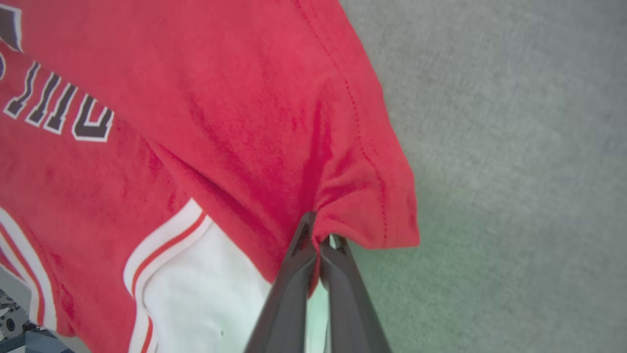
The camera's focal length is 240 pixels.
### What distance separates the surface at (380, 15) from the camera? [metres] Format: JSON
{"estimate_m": 0.118}

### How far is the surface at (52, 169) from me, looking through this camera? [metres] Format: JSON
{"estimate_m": 0.137}

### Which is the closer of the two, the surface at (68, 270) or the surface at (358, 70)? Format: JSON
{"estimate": "surface at (358, 70)"}

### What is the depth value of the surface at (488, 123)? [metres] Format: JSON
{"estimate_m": 0.111}

